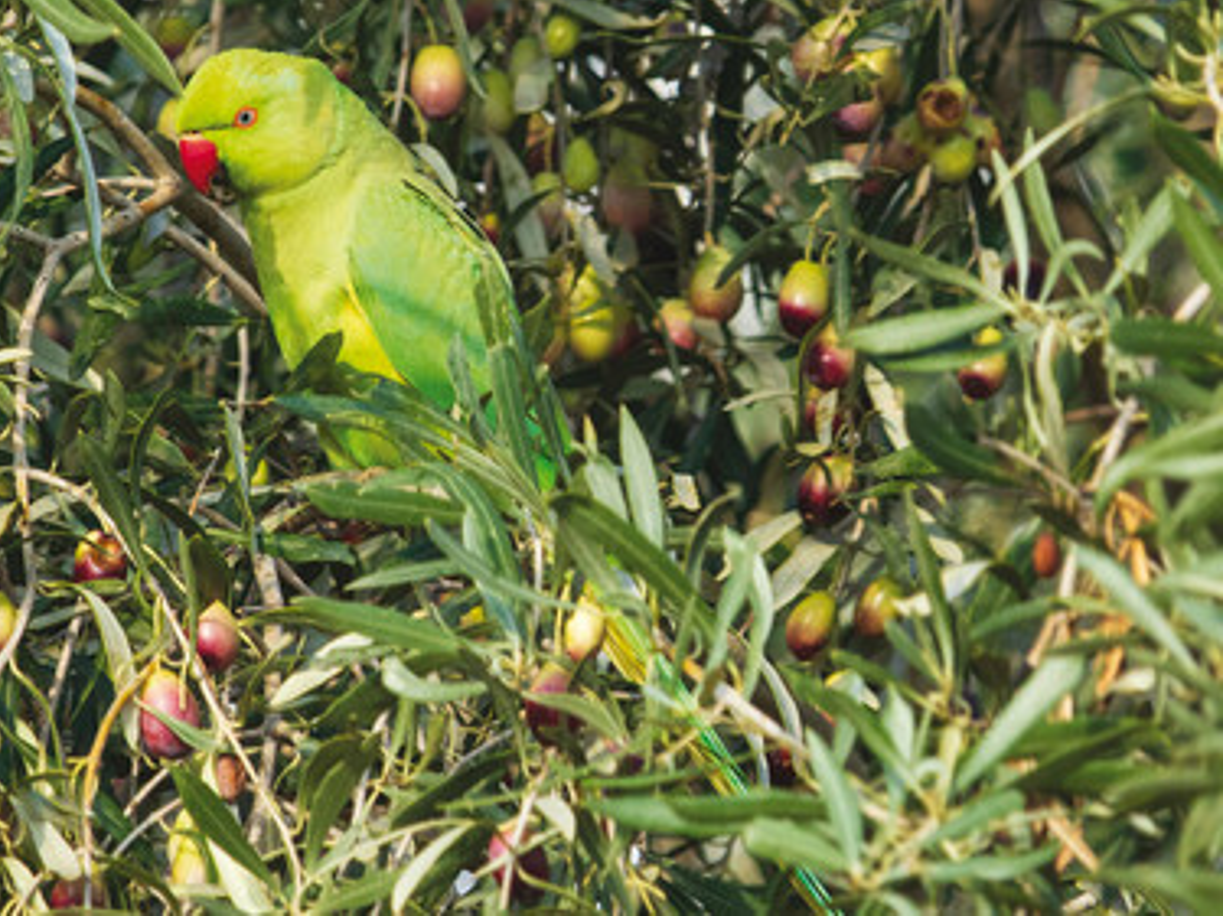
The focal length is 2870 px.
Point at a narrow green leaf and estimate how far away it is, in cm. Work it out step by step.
Location: (706, 813)
Edges: (595, 813), (823, 810)
Span in pixels = √((823 - 595)² + (813 - 810)²) = 228 px
Real span ≈ 6.0 cm
Depth = focal length × real span / span in pixels = 2870 × 6.0 / 228 = 75.5 cm
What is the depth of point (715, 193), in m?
1.163
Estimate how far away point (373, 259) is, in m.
1.186
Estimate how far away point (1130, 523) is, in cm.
76.8
